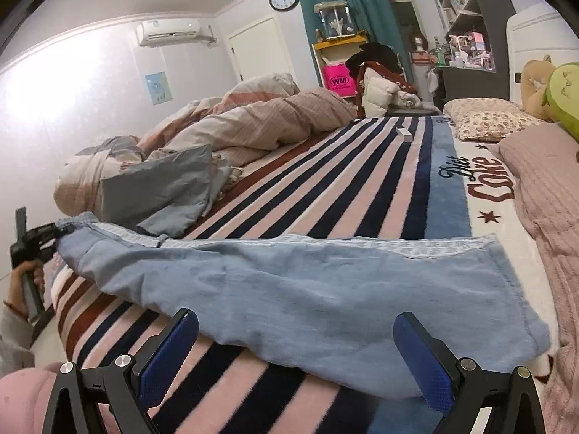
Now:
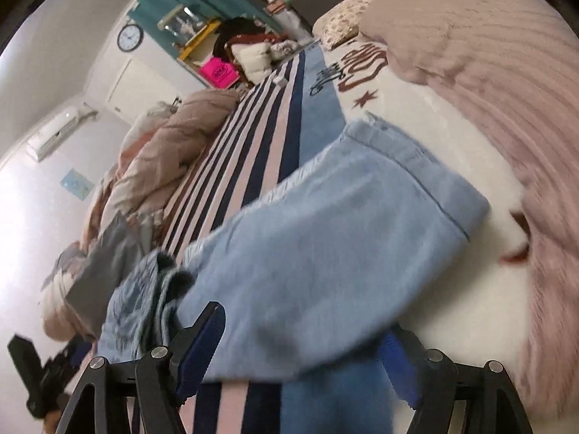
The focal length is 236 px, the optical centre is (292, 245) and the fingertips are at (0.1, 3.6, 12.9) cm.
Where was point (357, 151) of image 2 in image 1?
[490, 265]
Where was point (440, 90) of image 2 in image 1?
[543, 253]
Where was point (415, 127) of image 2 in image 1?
[519, 268]
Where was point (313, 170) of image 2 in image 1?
[452, 256]
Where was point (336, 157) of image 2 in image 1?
[473, 259]
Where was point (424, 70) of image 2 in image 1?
[541, 231]
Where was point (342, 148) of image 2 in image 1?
[479, 255]
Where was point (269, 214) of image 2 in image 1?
[401, 264]
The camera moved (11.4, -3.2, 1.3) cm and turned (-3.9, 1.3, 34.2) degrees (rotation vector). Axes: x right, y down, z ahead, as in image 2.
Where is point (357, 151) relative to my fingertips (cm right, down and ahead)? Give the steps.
Match in image 1: (490, 265)
Lens distortion: too large to triangulate
Depth ~ 14.4 cm
Right of the camera ~ 4.3 cm
Down from the camera ~ -6.3 cm
Offset = (right, down, depth) - fingertips = (4.3, -6.3, 14.4) - (0.1, 3.6, 12.9) = (4.2, -9.9, 1.5) cm
Would the fingertips close on that exact spot? no
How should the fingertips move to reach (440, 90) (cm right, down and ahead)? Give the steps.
Match in image 1: (543, 253)
Lens distortion: too large to triangulate
Depth ~ 13.9 cm
Right of the camera ~ 12.8 cm
Down from the camera ~ -13.4 cm
Offset = (right, down, depth) - fingertips = (12.8, -13.4, 13.9) - (0.1, 3.6, 12.9) = (12.7, -17.0, 1.0) cm
Would the fingertips close on that exact spot? no
